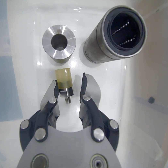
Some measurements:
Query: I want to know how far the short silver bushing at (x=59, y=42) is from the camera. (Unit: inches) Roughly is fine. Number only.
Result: 4
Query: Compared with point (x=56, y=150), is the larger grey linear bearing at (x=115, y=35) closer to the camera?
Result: No
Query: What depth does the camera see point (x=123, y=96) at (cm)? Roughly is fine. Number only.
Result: 17
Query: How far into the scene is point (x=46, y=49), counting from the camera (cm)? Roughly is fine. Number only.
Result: 8
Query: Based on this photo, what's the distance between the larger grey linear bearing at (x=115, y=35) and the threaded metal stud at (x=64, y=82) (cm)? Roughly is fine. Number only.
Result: 10
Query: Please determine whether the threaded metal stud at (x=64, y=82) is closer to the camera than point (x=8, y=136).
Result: Yes
